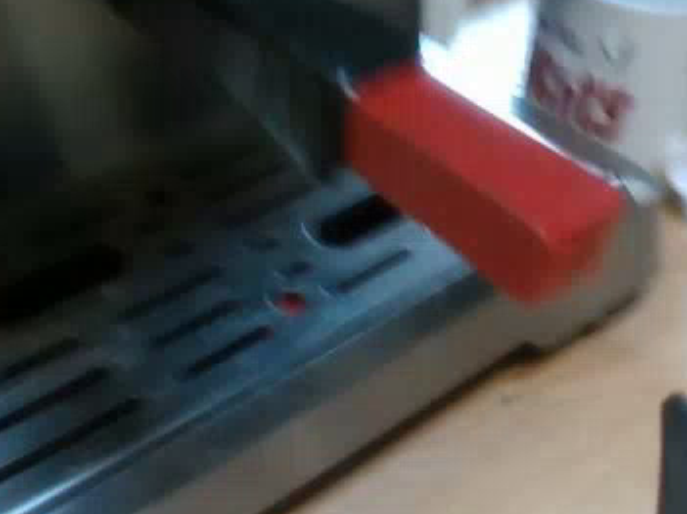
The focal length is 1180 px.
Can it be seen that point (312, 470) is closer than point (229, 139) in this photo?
Yes

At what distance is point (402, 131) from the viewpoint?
7.85 inches

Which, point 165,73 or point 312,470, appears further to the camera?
point 165,73

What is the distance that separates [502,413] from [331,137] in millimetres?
231

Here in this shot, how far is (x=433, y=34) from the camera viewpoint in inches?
23.42

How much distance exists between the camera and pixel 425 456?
0.40 m

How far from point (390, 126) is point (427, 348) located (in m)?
0.18

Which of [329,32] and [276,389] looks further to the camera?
[276,389]

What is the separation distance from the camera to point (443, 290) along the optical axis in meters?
0.38

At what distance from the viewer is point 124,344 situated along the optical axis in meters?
0.35

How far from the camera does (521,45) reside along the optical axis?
616 millimetres

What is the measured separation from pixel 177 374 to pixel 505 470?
12.4 cm

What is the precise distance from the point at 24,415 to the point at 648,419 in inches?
8.61

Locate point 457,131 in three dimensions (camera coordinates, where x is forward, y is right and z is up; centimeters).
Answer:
(20.1, 1.9, 2.1)

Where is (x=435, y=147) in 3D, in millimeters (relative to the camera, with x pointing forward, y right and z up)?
(197, 15, 18)

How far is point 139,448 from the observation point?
31.9cm

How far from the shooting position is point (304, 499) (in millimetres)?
383
